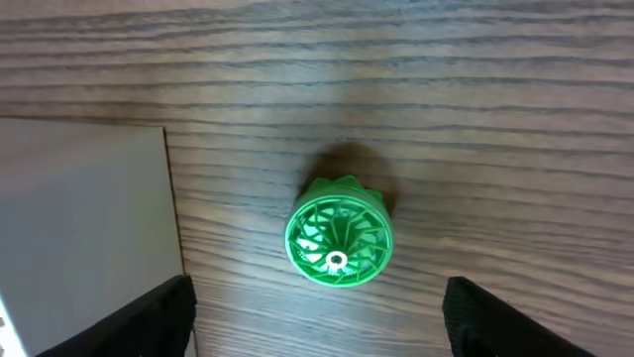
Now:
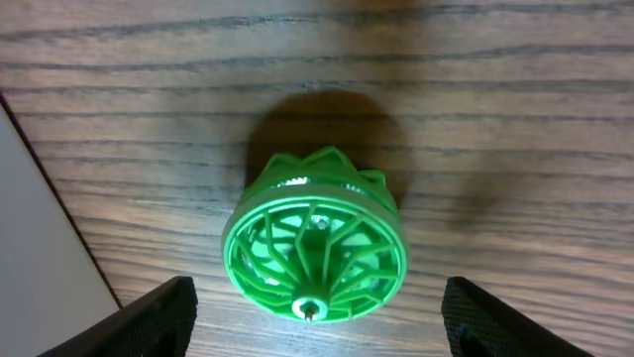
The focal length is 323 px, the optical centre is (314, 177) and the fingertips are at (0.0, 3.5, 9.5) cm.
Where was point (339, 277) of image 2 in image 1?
[353, 244]
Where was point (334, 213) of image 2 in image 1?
[352, 207]
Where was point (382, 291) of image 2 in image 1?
[378, 261]
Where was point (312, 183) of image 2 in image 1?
[341, 190]
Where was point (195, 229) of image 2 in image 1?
[257, 227]
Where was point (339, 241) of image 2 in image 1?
[354, 223]
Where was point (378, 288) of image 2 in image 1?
[375, 259]
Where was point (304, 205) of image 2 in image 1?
[337, 200]
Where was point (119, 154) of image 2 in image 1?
[220, 173]
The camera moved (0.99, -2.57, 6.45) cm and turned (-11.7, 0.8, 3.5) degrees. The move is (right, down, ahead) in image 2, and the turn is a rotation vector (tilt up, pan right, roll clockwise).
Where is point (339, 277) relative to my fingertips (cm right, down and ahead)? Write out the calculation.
In image 1: (353, 244)
Lens distortion: small
Without the rotation = (353, 244) rotated by (11.7, -0.8, -3.5) degrees = (350, 175)
Disparity in y = 175 − 277 = -102 px
Pixels from centre = 175 − 177 = -2 px
Depth = (focal length × move down − pixels from centre × move ahead) / disparity = (323 × (-2.57) − (-2) × 6.45) / (-102) = (-830.11 − (-12.9)) / (-102) = -817.21 / (-102) = 8.0 cm
Right of the camera = (x − centre x) × depth / focal length = (339 − 314) × 8.0 / 323 = 0.6 cm
Down from the camera = (y − centre y) × depth / focal length = (277 − 177) × 8.0 / 323 = 2.5 cm
Offset = (right, down, depth) − fingertips = (0.6, 2.5, 8.0) − (0.0, 3.5, 9.5) = (0.6, -1.0, -1.5) cm
Between the fingers? maybe
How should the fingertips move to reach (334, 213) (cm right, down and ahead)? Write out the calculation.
In image 1: (352, 207)
Lens distortion: small
Without the rotation = (352, 207) rotated by (11.7, -0.8, -3.5) degrees = (347, 139)
Disparity in y = 139 − 213 = -74 px
Pixels from centre = 139 − 177 = -38 px
Depth = (focal length × move down − pixels from centre × move ahead) / disparity = (323 × (-2.57) − (-38) × 6.45) / (-74) = (-830.11 − (-245.1)) / (-74) = -585.01 / (-74) = 7.9 cm
Right of the camera = (x − centre x) × depth / focal length = (334 − 314) × 7.9 / 323 = 0.5 cm
Down from the camera = (y − centre y) × depth / focal length = (213 − 177) × 7.9 / 323 = 0.9 cm
Offset = (right, down, depth) − fingertips = (0.5, 0.9, 7.9) − (0.0, 3.5, 9.5) = (0.5, -2.6, -1.6) cm
Between the fingers? no
